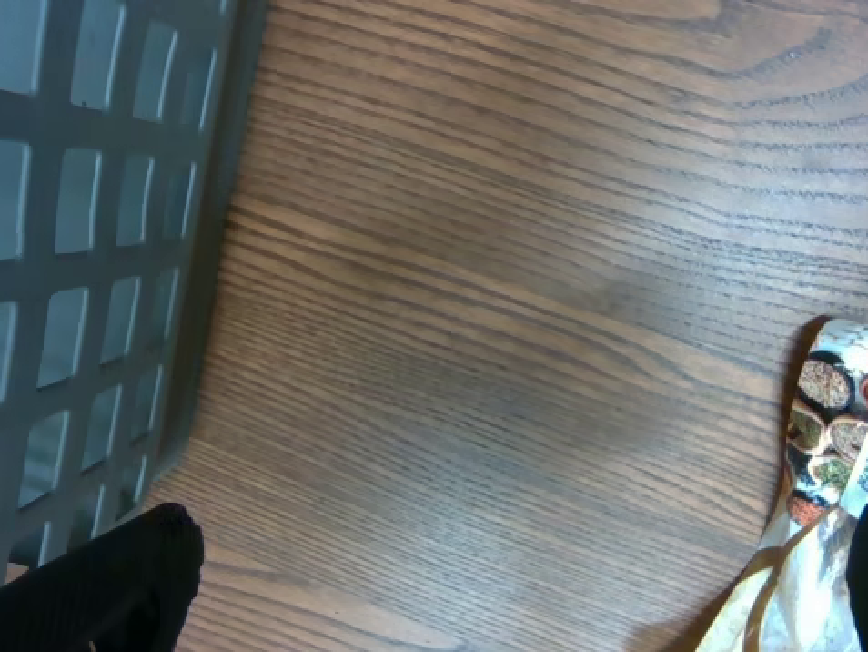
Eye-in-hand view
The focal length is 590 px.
- Which direction along each gripper axis, and how far, to get the fingertips on the grey plastic basket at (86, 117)?
- I'd say 10.2 centimetres to the left, 5.6 centimetres up and 7.8 centimetres forward.
